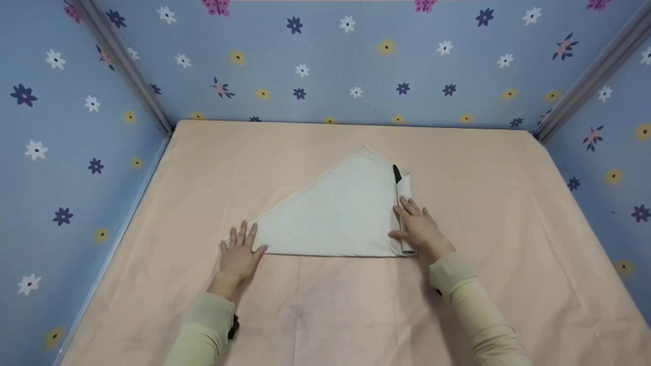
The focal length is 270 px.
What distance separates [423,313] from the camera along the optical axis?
54.5 centimetres

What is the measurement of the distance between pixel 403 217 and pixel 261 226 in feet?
1.126

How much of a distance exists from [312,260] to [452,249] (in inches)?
11.56

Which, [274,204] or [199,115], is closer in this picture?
[274,204]

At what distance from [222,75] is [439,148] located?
652 mm

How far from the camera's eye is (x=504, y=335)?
391 mm

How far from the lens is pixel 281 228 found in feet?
2.133

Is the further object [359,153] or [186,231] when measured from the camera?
[359,153]

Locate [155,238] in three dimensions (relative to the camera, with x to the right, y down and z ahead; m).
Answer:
(-0.416, 0.122, 0.629)

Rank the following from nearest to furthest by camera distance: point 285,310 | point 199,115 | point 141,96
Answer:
point 285,310
point 141,96
point 199,115

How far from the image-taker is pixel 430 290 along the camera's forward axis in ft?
1.865

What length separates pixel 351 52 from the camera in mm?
683

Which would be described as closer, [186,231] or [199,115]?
[186,231]

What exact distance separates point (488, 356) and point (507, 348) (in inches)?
1.11

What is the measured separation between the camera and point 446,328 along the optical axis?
53.3cm

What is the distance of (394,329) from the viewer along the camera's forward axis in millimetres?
526

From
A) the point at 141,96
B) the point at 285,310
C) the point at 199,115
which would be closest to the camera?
the point at 285,310

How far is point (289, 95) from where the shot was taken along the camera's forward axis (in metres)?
0.783

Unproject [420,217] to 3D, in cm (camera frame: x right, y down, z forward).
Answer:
(19.6, 7.1, 60.4)

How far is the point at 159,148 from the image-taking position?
32.97 inches

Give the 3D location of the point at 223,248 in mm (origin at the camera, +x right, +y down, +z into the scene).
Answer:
(-248, 140, 608)

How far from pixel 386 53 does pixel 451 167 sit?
356 millimetres

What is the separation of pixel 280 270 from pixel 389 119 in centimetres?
55.1
